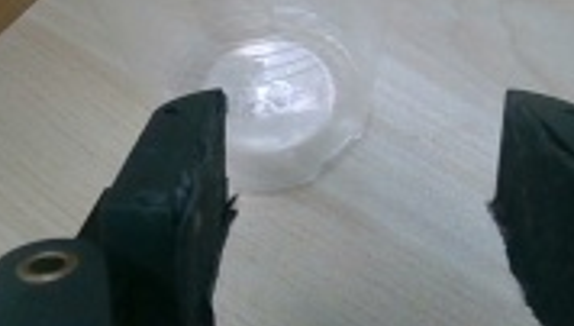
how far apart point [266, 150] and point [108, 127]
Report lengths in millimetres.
About 43 mm.
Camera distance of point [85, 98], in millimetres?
About 174 mm.
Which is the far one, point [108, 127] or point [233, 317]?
Point [108, 127].
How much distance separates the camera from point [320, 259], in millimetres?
About 151 mm.
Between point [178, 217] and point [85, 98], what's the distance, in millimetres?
About 111 mm.
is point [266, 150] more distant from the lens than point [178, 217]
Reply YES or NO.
YES.
